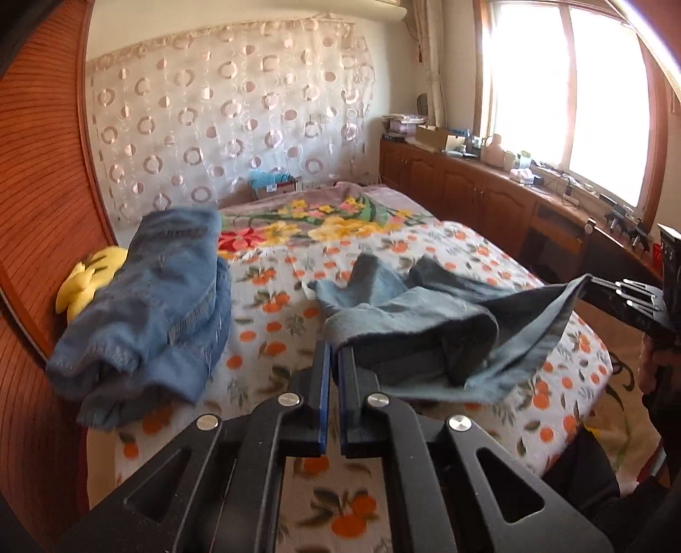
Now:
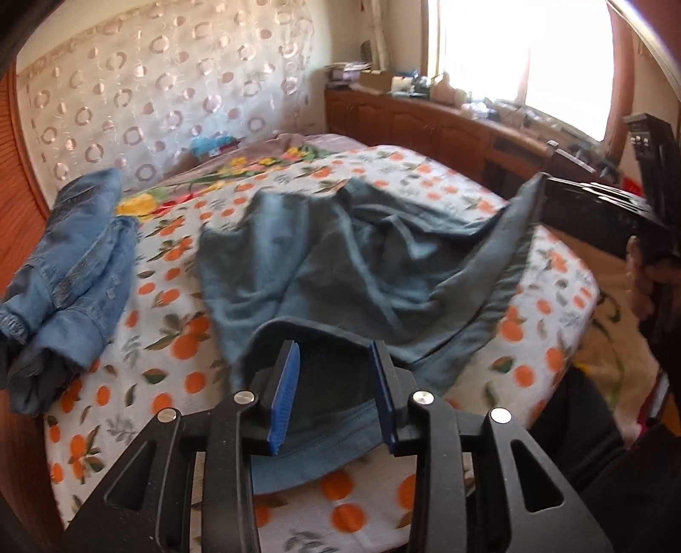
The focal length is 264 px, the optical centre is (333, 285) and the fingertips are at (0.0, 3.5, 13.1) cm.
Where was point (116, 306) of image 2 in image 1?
[219, 348]
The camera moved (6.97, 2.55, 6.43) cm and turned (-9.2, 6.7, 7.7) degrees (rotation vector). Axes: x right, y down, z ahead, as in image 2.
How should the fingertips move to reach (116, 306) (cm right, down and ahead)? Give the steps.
Same point in image 1: (219, 348)
Lens distortion: too large to triangulate
Depth ≈ 20.2 cm
Right of the camera ≈ -22.3 cm
Down from the camera ≈ 2.1 cm
Offset = (right, down, depth) - fingertips = (-22.3, 2.1, 20.2) - (0.0, 3.5, 13.1) = (-22.3, -1.4, 7.1) cm
Between the fingers? no
